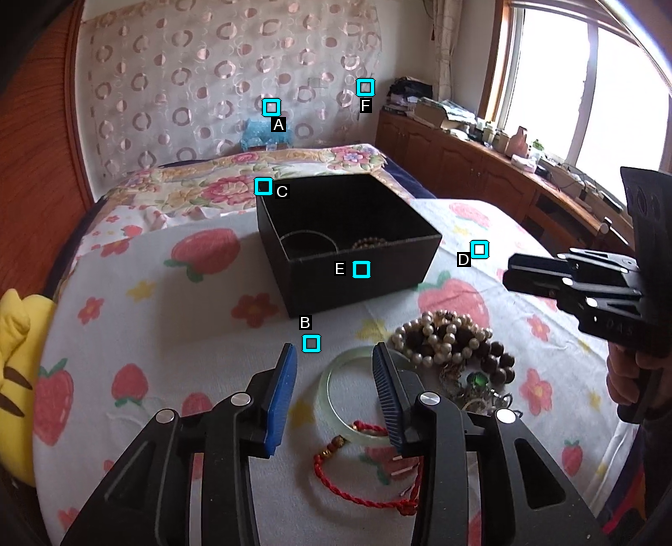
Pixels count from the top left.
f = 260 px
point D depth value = 29 cm.
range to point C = 23 cm.
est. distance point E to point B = 6 cm.
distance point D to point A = 195 cm.
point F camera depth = 164 cm.
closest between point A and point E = Point E.
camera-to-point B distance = 18 cm.
